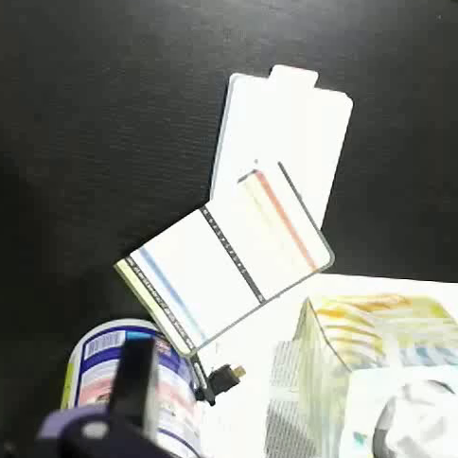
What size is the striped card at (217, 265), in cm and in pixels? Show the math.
Actual span ≈ 14.9 cm
Opposite edges: (149, 310), (306, 209)
Span in the image = √((306 - 149)² + (310 - 209)²) = 187 px
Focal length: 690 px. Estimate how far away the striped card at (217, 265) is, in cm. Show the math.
Depth = focal length · actual span / span in the image = 690 · 14.9 / 187 = 55.0 cm
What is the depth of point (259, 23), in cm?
50.7
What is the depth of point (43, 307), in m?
0.573
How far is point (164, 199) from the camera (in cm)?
54.9
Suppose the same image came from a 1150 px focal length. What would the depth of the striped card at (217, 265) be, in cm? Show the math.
Depth = focal length · actual span / span in the image = 1150 · 14.9 / 187 = 91.6 cm
